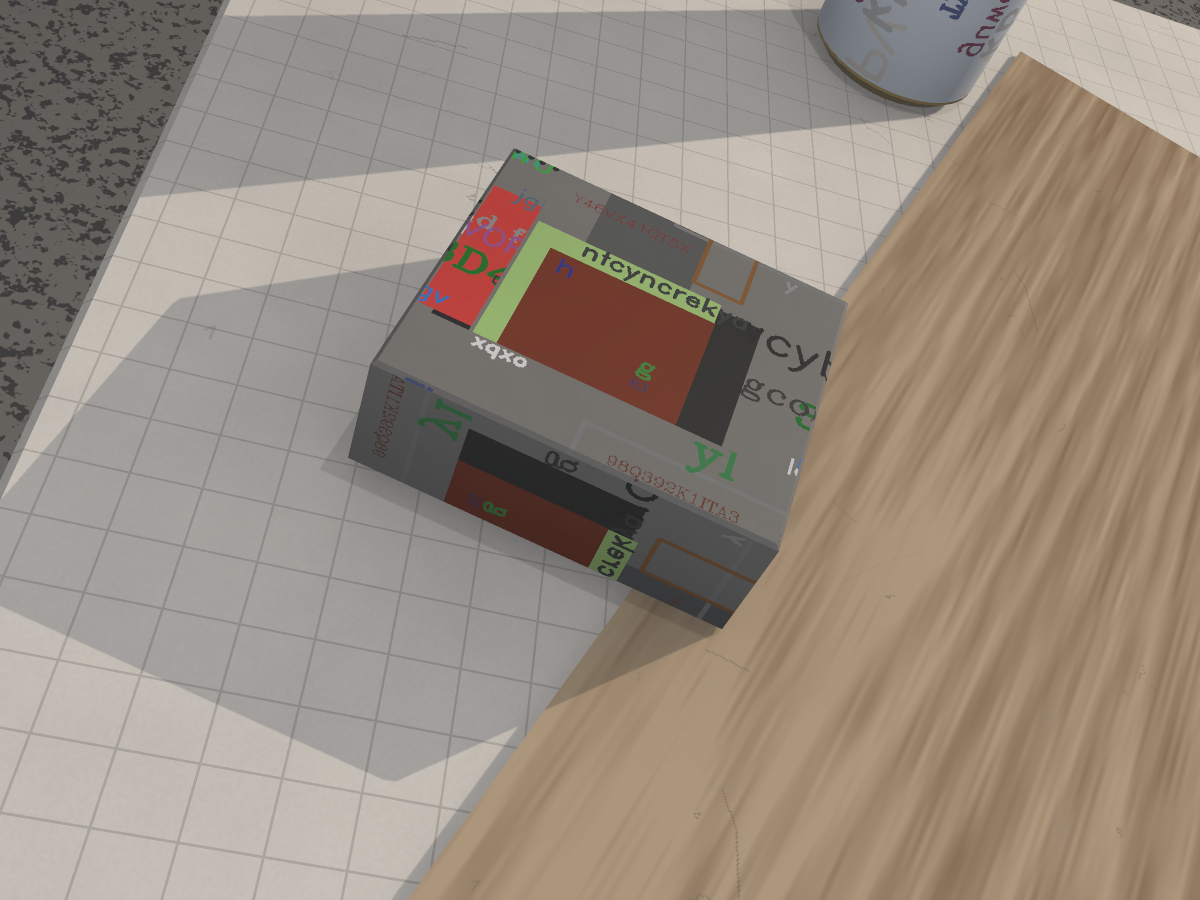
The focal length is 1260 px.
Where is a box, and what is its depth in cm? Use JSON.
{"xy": [606, 388], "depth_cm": 22.9}
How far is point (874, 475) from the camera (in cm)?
27.8
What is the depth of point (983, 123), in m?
0.385
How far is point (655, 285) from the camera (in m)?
0.251
